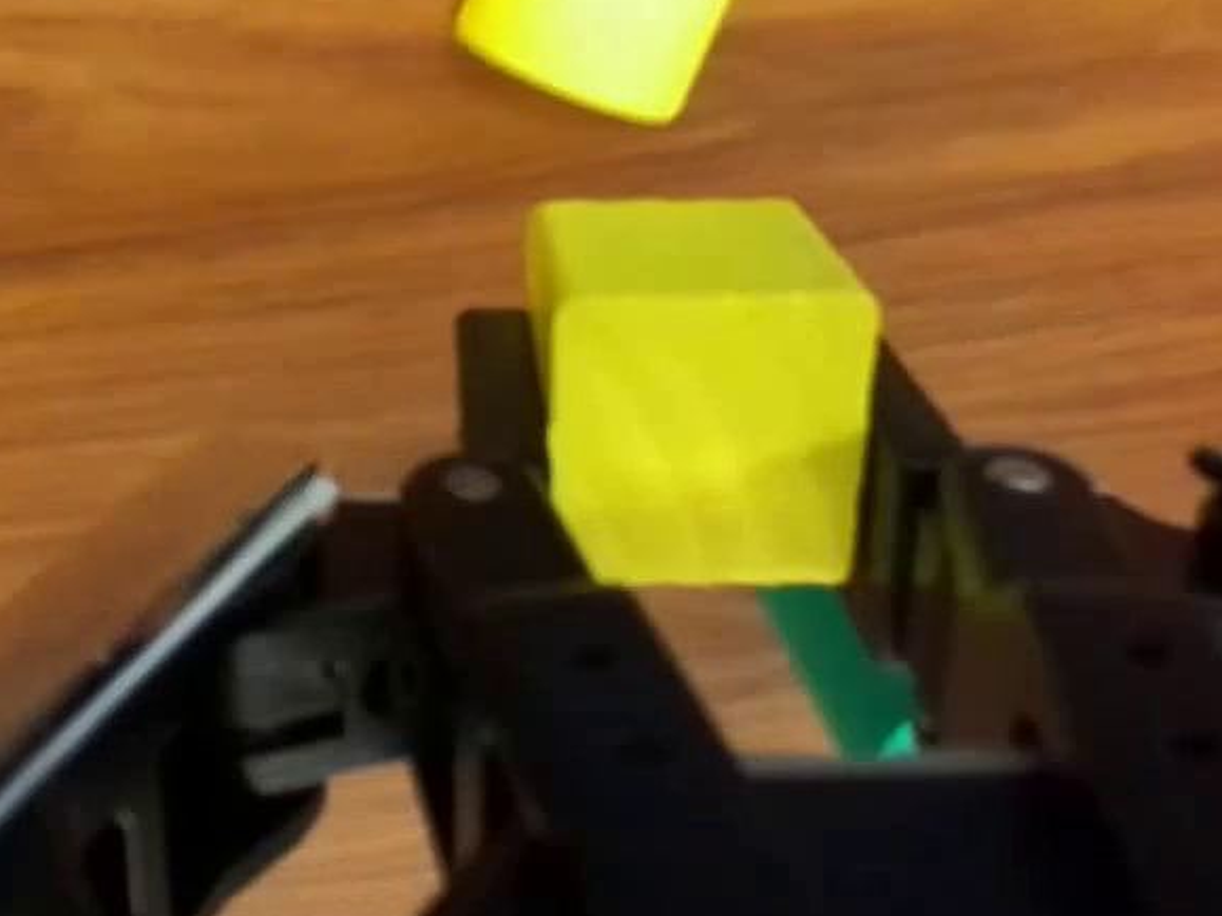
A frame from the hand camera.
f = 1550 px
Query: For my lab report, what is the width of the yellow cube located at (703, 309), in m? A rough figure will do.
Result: 0.03
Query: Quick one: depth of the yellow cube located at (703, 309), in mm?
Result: 143
